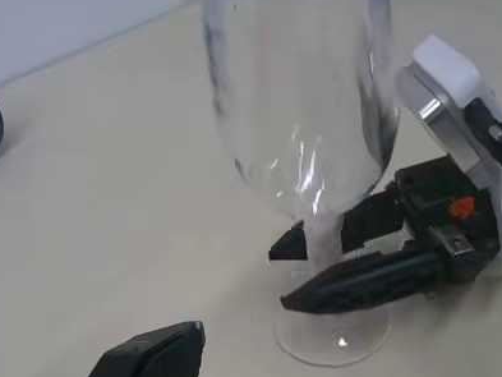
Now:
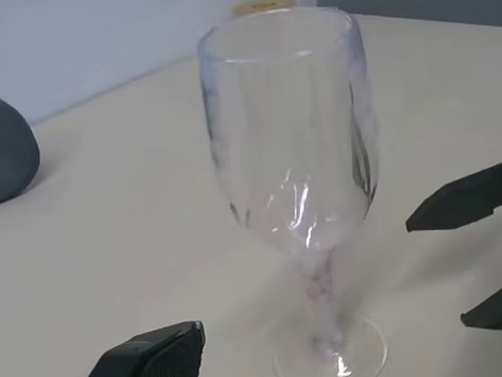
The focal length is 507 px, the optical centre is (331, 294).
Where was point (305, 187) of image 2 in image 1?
[315, 147]
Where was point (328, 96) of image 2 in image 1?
[342, 42]
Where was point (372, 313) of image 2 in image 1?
hidden
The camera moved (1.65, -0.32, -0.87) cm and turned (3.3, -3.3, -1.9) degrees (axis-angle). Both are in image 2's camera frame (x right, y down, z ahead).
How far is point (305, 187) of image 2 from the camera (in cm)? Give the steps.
Match in image 1: (315, 147)
Lens distortion: small
Without the rotation = (315, 147) rotated by (-3.3, 3.3, 1.9) degrees = (349, 178)
Parallax in x = 349 − 305 = 44 px
Pixels from centre = 349 − 331 = 18 px
Depth = (focal length × move right − pixels from centre × move ahead) ÷ parallax = (507 × 1.65 − 18 × (-0.87)) ÷ 44 = (836.55 − (-15.66)) ÷ 44 = 852.21 ÷ 44 = 19.4 cm
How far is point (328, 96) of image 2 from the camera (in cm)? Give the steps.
Match in image 1: (342, 42)
Lens distortion: small
Without the rotation = (342, 42) rotated by (-3.3, 3.3, 1.9) degrees = (378, 78)
Parallax in x = 378 − 328 = 50 px
Pixels from centre = 378 − 331 = 47 px
Depth = (focal length × move right − pixels from centre × move ahead) ÷ parallax = (507 × 1.65 − 47 × (-0.87)) ÷ 50 = (836.55 − (-40.89)) ÷ 50 = 877.44 ÷ 50 = 17.5 cm
